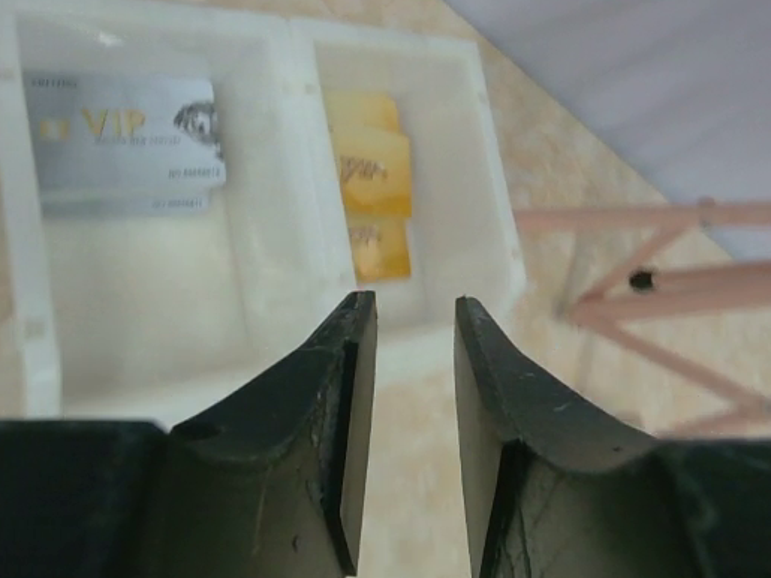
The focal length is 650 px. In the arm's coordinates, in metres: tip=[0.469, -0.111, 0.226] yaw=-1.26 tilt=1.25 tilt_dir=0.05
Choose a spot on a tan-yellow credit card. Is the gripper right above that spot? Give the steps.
Tan-yellow credit card: pixel (370, 150)
Going straight down, the gripper lands at: (146, 370)
Offset right in the image: about 0.105 m
Offset up in the image: about 0.131 m
Image right, in the arm's axes = (cos(yaw), sin(yaw)) = (cos(-1.26), sin(-1.26)) = (0.306, -0.952)
Image up, in the arm's axes = (-sin(yaw), cos(yaw)) = (0.952, 0.306)
Move = offset right * image right + offset up * image up = 0.105 * (0.306, -0.952) + 0.131 * (0.952, 0.306) = (0.157, -0.060) m
Goal = tip + move = (0.469, -0.111) + (0.157, -0.060) = (0.626, -0.171) m
Length of the move = sqrt(0.157^2 + (-0.060)^2) = 0.168 m
Lined up (within 0.02 m)? 0.168 >= 0.02, so no
